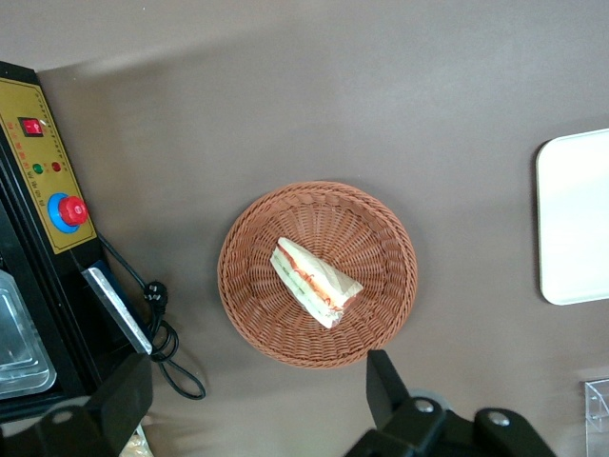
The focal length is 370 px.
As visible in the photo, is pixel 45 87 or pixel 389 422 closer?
pixel 389 422

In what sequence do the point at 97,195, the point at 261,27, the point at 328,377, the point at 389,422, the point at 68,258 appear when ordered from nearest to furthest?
1. the point at 389,422
2. the point at 68,258
3. the point at 261,27
4. the point at 97,195
5. the point at 328,377

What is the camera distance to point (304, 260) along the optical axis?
525mm

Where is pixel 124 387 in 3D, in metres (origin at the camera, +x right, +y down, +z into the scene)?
(-0.061, 0.051, 0.122)

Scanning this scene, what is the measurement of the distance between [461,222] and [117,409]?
1.803ft

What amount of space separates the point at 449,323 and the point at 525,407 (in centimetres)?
21.6

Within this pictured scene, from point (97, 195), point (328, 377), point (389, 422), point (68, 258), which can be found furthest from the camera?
point (328, 377)

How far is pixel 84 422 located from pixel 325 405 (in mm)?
618

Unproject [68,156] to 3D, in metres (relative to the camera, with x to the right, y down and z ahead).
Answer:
(-0.365, -0.117, 0.559)

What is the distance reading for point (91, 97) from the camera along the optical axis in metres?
0.544

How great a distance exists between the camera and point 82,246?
51.6cm

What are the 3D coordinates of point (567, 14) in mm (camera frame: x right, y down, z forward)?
(354, -297, 501)

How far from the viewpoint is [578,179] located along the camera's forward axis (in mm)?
549

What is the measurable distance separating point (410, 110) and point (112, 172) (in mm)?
461

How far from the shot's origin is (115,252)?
578 mm

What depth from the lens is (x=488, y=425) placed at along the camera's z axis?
0.312 ft

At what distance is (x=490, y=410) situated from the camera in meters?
0.102

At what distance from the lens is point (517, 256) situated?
1.909 feet

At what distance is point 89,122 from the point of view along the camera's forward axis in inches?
21.73

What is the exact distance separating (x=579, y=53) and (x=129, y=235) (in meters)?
0.714

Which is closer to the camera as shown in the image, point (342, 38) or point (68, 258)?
point (68, 258)

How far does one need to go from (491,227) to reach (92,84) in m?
0.639

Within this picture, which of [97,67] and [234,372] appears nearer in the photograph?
[97,67]
